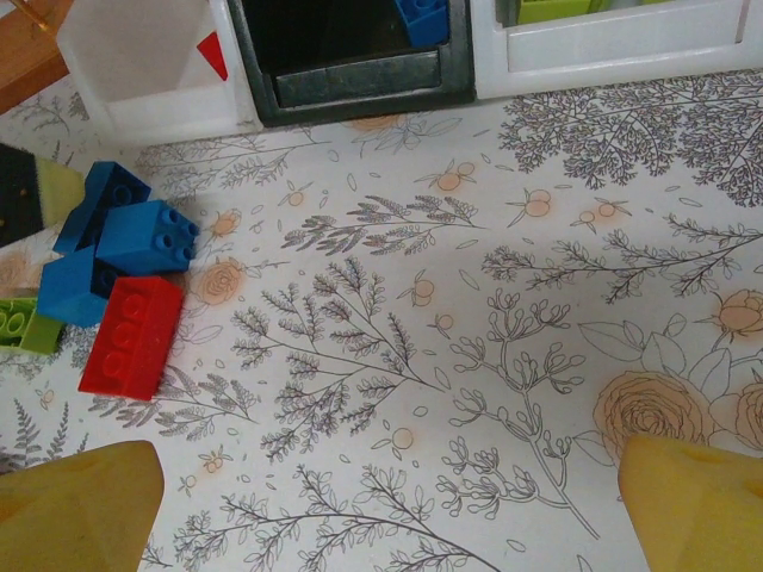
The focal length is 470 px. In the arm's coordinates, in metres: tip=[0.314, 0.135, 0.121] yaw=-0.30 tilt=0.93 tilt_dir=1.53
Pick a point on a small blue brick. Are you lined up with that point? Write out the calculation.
Small blue brick: at (147, 238)
Where the gripper would land if it went straight down: (475, 484)
Gap right in the image ≈ -0.160 m
Gap up in the image ≈ 0.126 m
Image right, in the arm's axes = (cos(yaw), sin(yaw)) = (cos(-0.30), sin(-0.30)) = (0.955, -0.296)
Image up, in the arm's axes = (-sin(yaw), cos(yaw)) = (0.296, 0.955)
Move = gap right × image right + gap up × image up = -0.160 × (0.955, -0.296) + 0.126 × (0.296, 0.955) = (-0.116, 0.168) m
Goal = tip + move = (0.314, 0.135) + (-0.116, 0.168) = (0.198, 0.303) m
Length of the move = √((-0.116)² + 0.168²) = 0.204 m
Lined up (within 0.02 m)? 0.204 ≥ 0.02, so no
